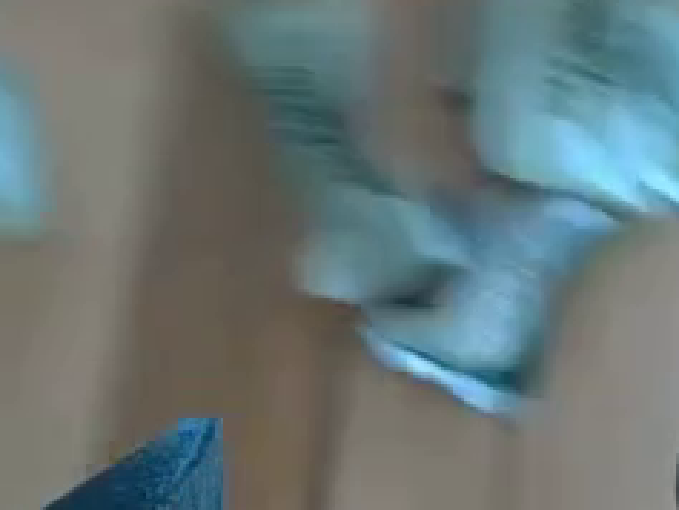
Taking 4 inches as the threshold, is the small pale green-and-white paper packets at (608, 64) beyond it from the camera?
A. Yes
B. No
A

Depth reading at the point at (90, 98)?
A. 4 inches
B. 7 inches
B

The point at (671, 399) is how far from the point at (90, 98)?
A. 5 inches
B. 3 inches
A

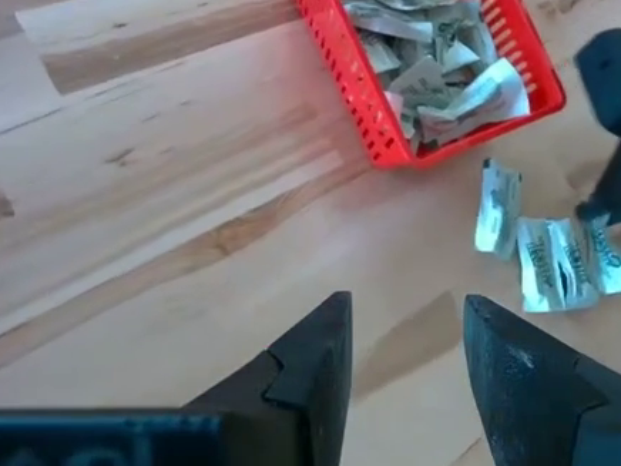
Taking 17 inches as the threshold, is the point at (98, 195) beyond it from the camera?
A. Yes
B. No
B

Depth reading at the basket at (432, 63)?
A. 9 inches
B. 4 inches
A

The basket at (432, 63) is how far from the point at (101, 398)?
A. 37 inches
B. 18 inches
C. 76 inches
D. 9 inches
D

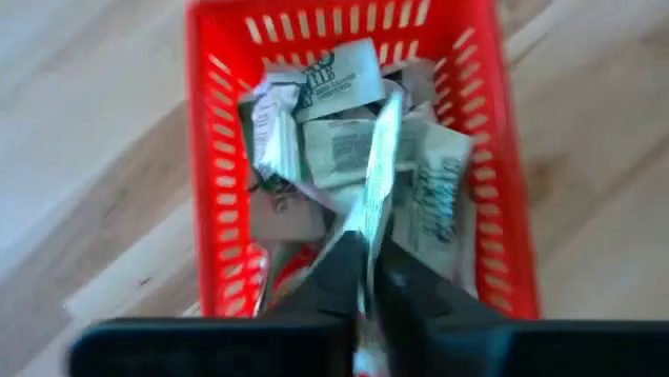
Taking 8.1 inches as the threshold, is the red bin at (218, 189) beyond it from the camera?
A. Yes
B. No
B

Depth reading at the point at (486, 98)?
A. 5 inches
B. 23 inches
C. 8 inches
D. 14 inches
A

The red bin at (218, 189) is how far from the point at (486, 98)?
A. 4 inches
B. 2 inches
A

